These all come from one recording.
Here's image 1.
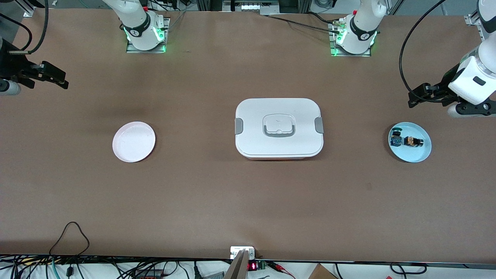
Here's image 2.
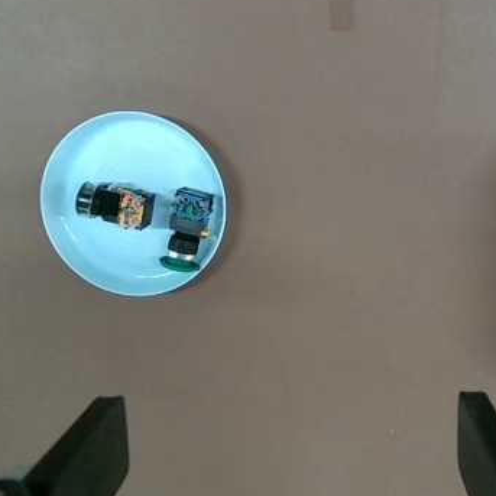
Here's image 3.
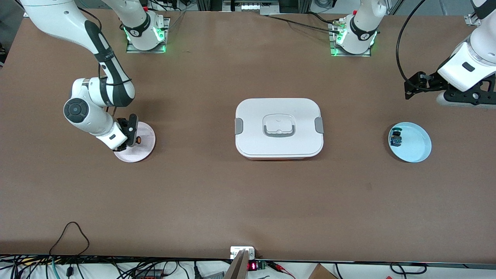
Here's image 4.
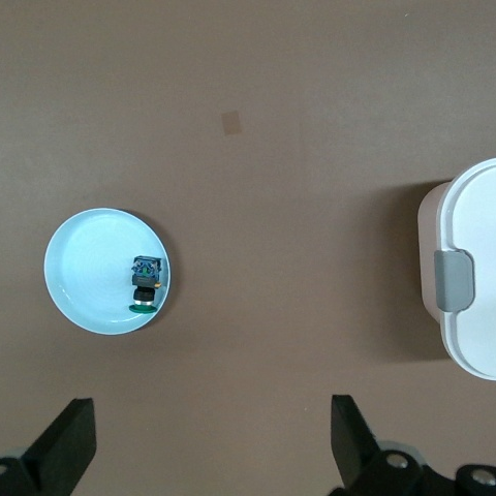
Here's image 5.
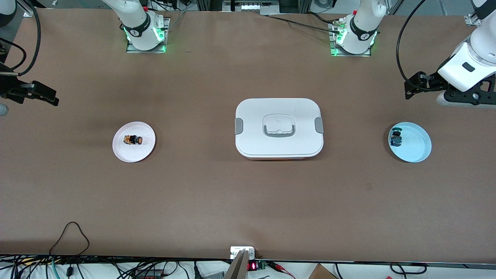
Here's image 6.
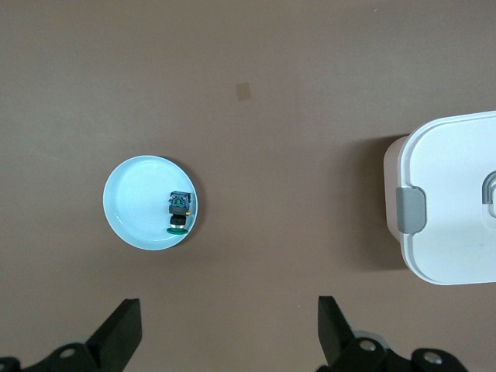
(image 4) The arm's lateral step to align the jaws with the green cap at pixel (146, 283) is 12.2 centimetres left.
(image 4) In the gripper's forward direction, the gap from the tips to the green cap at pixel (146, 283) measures 39.4 centimetres.
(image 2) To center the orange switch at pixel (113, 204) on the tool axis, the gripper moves 19.9 centimetres left and 1.8 centimetres up.
